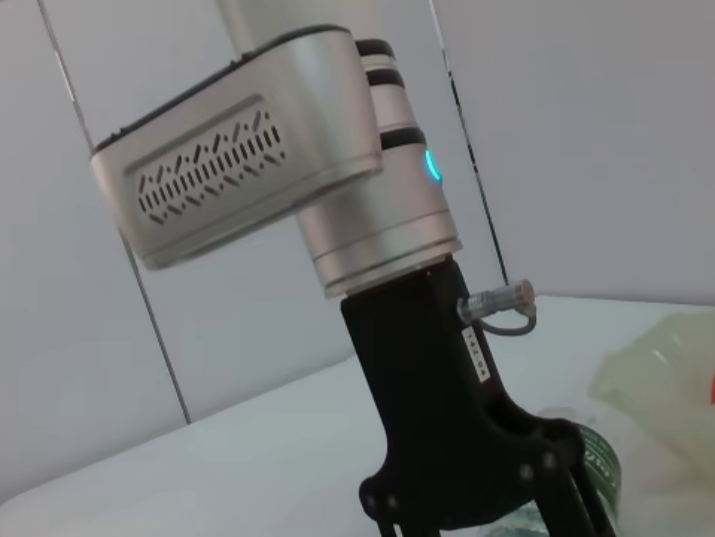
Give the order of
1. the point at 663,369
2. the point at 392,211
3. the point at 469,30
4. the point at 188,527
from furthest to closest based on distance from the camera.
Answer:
the point at 469,30 > the point at 188,527 > the point at 663,369 > the point at 392,211

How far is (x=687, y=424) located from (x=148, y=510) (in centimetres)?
44.2

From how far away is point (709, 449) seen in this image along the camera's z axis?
0.437 meters

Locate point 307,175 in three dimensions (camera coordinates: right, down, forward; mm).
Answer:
(-16, -29, 285)

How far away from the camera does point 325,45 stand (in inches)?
11.31

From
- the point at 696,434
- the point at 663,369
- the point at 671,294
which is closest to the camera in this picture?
the point at 696,434

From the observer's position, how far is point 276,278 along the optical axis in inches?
38.87

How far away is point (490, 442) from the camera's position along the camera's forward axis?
31.9 cm

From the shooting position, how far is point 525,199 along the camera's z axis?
101.9 centimetres

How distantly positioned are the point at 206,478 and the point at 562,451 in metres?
0.491

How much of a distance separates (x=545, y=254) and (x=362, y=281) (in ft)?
2.372

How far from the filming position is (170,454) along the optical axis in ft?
2.794

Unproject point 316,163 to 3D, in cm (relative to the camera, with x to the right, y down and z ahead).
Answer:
(-1.3, -3.3, 28.3)

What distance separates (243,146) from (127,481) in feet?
1.923

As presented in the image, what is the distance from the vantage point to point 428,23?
1046 millimetres

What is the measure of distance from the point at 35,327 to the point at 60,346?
0.099 feet

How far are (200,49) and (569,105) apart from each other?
380mm

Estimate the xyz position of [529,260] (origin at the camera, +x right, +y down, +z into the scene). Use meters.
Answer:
(0.201, -0.010, 1.049)

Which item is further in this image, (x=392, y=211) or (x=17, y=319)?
(x=17, y=319)

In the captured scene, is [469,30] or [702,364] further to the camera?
[469,30]

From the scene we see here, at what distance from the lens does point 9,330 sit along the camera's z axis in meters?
0.882

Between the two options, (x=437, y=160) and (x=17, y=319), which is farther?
(x=437, y=160)

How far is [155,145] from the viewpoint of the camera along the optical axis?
308mm
